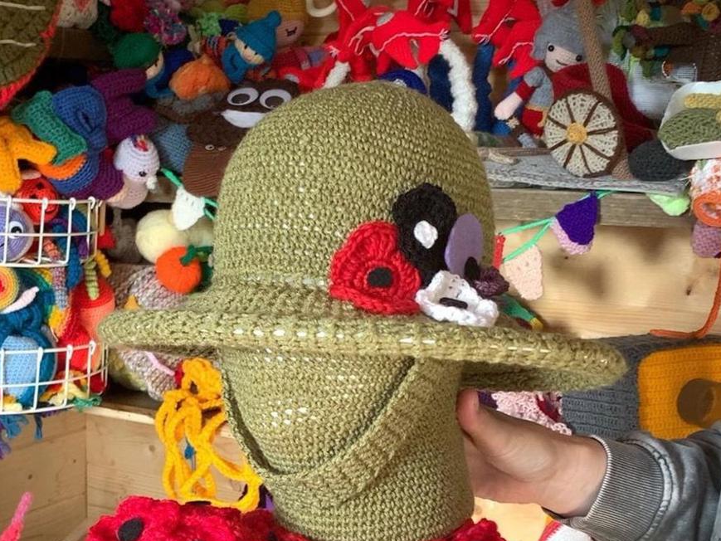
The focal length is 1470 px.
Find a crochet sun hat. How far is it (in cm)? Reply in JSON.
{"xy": [360, 250], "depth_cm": 91.3}
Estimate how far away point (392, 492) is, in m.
0.981
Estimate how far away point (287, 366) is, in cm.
94.4
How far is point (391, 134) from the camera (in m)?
0.932
